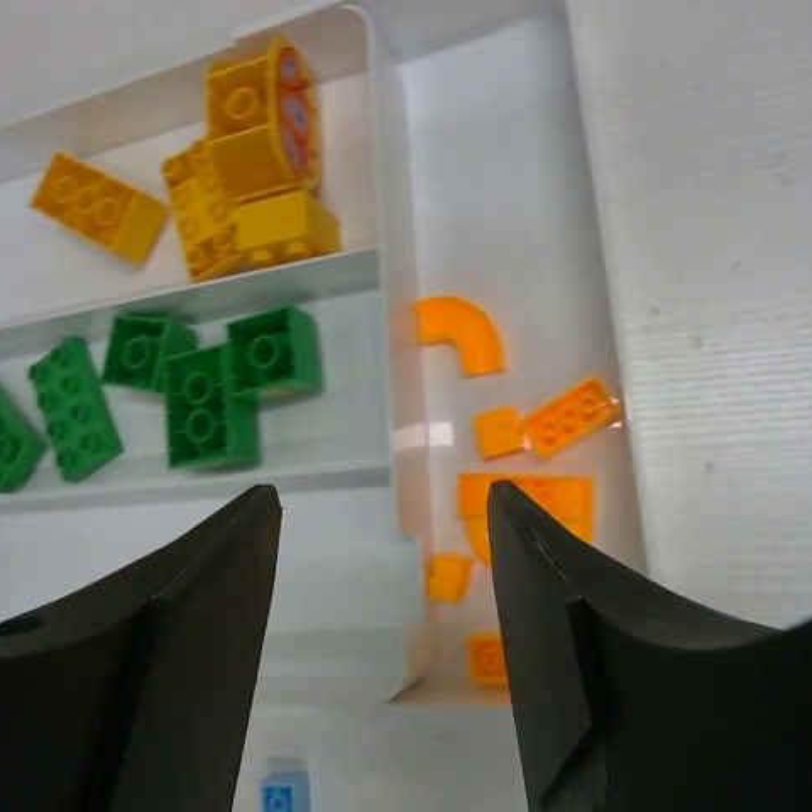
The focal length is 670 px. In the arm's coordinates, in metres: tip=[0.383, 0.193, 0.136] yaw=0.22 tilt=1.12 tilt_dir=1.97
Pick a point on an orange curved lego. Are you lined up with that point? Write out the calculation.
Orange curved lego: at (454, 320)
Spot straight below the gripper: (495, 521)
Error right in the image ≈ -0.010 m
Error up in the image ≈ 0.075 m
Image right, in the arm's axes = (cos(yaw), sin(yaw)) = (cos(0.22), sin(0.22)) = (0.976, 0.218)
Image up, in the arm's axes = (-sin(yaw), cos(yaw)) = (-0.218, 0.976)
Move = error right × image right + error up × image up = -0.010 × (0.976, 0.218) + 0.075 × (-0.218, 0.976) = (-0.026, 0.071) m
New position = tip + move = (0.383, 0.193) + (-0.026, 0.071) = (0.357, 0.264) m
Distance to move = √((-0.026)² + 0.071²) = 0.076 m
Lined up (within 0.02 m)? 0.076 ≥ 0.02, so no
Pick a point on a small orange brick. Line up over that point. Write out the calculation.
Small orange brick: at (449, 579)
Spot straight below the gripper: (495, 521)
Error right in the image ≈ -0.014 m
Error up in the image ≈ -0.020 m
Image right, in the arm's axes = (cos(yaw), sin(yaw)) = (cos(0.22), sin(0.22)) = (0.976, 0.218)
Image up, in the arm's axes = (-sin(yaw), cos(yaw)) = (-0.218, 0.976)
Move = error right × image right + error up × image up = -0.014 × (0.976, 0.218) + (-0.020) × (-0.218, 0.976) = (-0.009, -0.023) m
New position = tip + move = (0.383, 0.193) + (-0.009, -0.023) = (0.374, 0.170) m
Distance to move = √((-0.009)² + (-0.023)²) = 0.025 m
Already lined up (within 0.02 m)? 0.025 ≥ 0.02, so no
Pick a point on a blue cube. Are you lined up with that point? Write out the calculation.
Blue cube: at (279, 785)
Spot straight below the gripper: (495, 521)
Error right in the image ≈ -0.088 m
Error up in the image ≈ -0.098 m
Image right, in the arm's axes = (cos(yaw), sin(yaw)) = (cos(0.22), sin(0.22)) = (0.976, 0.218)
Image up, in the arm's axes = (-sin(yaw), cos(yaw)) = (-0.218, 0.976)
Move = error right × image right + error up × image up = -0.088 × (0.976, 0.218) + (-0.098) × (-0.218, 0.976) = (-0.065, -0.115) m
New position = tip + move = (0.383, 0.193) + (-0.065, -0.115) = (0.318, 0.078) m
Distance to move = √((-0.065)² + (-0.115)²) = 0.132 m
Lined up (within 0.02 m)? 0.132 ≥ 0.02, so no
